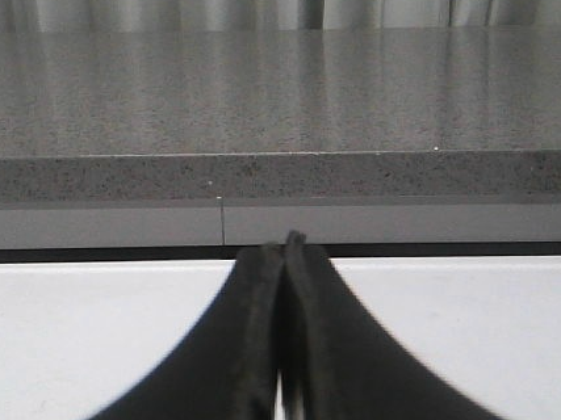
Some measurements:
point column 381, row 160/point column 543, row 12 farther from lens: point column 543, row 12
depth at point column 45, row 374: 437 mm
camera range to point column 410, row 379: 78 mm
point column 184, row 314 range from camera: 495 mm
camera depth of point column 5, row 301: 518 mm
point column 396, row 311 camera distance: 487 mm
